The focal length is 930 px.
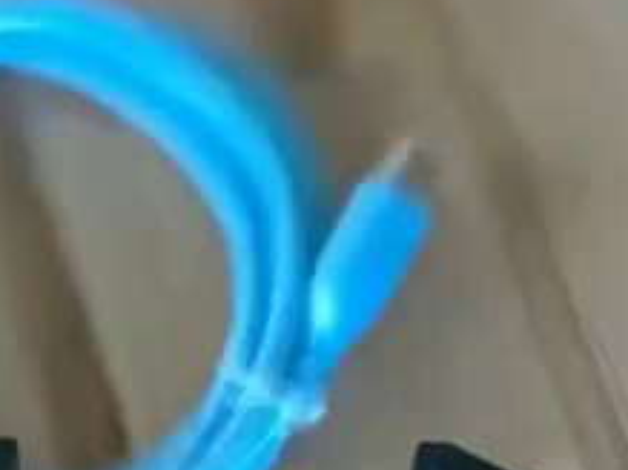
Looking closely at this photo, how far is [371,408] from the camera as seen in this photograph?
0.658 feet

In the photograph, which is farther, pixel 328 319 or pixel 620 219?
pixel 620 219

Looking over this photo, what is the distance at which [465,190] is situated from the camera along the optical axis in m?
0.209

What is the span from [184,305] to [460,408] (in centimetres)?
6.2

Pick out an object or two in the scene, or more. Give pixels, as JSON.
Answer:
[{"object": "blue cable coil", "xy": [32, 273]}]

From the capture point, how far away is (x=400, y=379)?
202mm

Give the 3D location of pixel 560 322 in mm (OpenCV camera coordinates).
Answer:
(50, 19, 206)

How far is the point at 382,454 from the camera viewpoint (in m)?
0.199

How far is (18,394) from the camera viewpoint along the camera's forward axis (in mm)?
196

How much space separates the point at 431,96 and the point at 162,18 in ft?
0.201

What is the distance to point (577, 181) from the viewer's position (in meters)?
0.210

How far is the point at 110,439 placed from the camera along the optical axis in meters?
0.196

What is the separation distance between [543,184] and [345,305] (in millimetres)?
52

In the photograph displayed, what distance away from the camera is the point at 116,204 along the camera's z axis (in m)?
0.204

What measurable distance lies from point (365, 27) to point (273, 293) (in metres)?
0.065

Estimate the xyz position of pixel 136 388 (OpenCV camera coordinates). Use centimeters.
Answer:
(-3.9, 3.3, 19.8)
